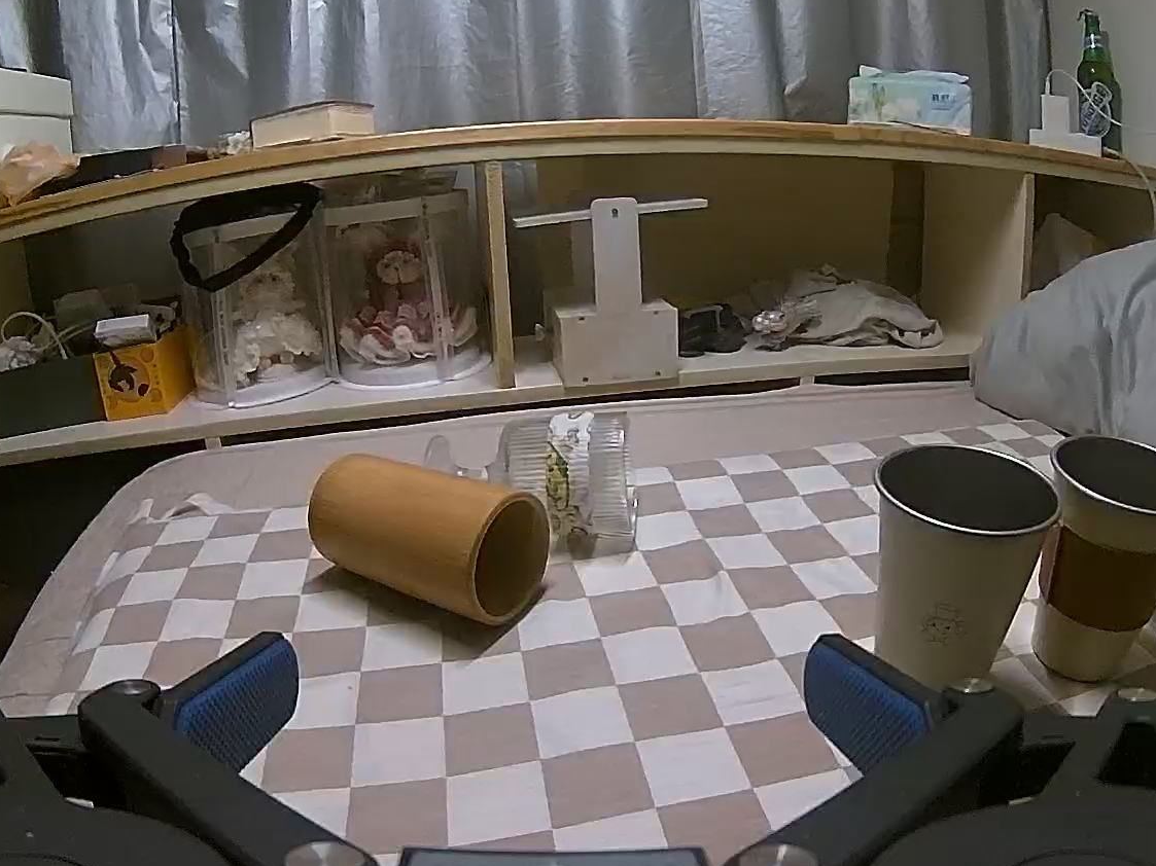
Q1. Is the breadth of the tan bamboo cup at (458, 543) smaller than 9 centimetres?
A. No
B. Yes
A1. B.

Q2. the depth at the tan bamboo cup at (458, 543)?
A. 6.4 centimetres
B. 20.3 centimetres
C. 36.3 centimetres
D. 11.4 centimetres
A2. C.

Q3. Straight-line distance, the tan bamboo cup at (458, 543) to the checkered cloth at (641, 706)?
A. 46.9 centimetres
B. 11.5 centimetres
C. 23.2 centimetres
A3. B.

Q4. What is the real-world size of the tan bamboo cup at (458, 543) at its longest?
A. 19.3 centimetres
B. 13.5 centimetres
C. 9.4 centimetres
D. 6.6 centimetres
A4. B.

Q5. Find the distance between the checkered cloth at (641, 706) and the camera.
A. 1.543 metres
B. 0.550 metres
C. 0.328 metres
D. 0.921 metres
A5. C.

